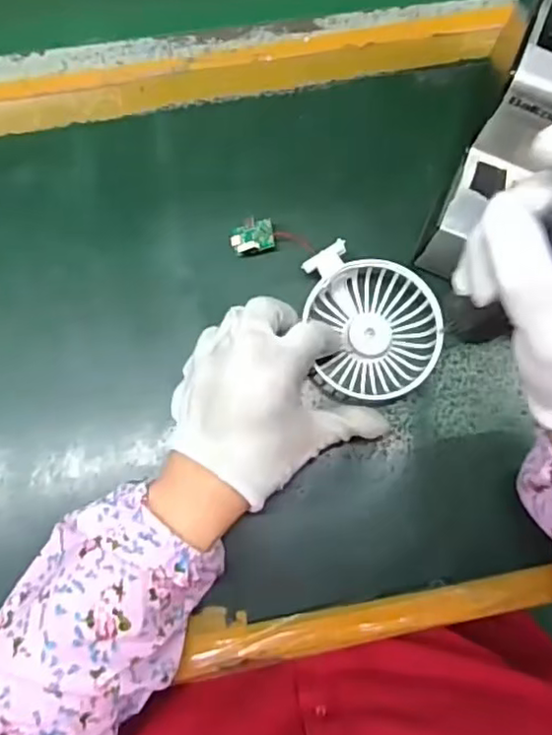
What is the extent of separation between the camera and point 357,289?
432mm

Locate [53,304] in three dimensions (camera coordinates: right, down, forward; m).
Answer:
(-0.151, -0.043, 0.449)

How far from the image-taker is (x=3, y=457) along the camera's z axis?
0.427 metres

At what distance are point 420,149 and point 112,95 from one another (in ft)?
0.731

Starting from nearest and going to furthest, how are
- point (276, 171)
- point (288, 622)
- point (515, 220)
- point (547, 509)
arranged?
point (515, 220)
point (547, 509)
point (288, 622)
point (276, 171)

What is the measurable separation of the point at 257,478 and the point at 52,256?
22.2 cm

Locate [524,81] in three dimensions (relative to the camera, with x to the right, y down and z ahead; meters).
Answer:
(0.122, -0.140, 0.303)

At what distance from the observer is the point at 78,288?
1.481ft

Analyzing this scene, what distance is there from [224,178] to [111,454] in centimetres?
20.4

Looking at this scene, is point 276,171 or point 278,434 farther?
point 276,171

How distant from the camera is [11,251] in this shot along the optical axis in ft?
1.491

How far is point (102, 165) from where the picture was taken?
461 millimetres

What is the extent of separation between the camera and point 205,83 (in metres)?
0.457

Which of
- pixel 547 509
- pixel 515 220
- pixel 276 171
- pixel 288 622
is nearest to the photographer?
pixel 515 220

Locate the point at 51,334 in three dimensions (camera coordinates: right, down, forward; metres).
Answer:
(-0.152, -0.023, 0.445)

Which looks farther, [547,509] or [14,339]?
[14,339]

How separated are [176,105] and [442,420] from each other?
0.945 feet

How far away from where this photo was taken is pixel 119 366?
17.35 inches

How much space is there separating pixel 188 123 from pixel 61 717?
374mm

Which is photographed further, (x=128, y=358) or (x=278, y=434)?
(x=128, y=358)

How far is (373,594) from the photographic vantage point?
40.9 cm

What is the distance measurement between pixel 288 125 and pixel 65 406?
0.249m

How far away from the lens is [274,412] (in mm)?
353
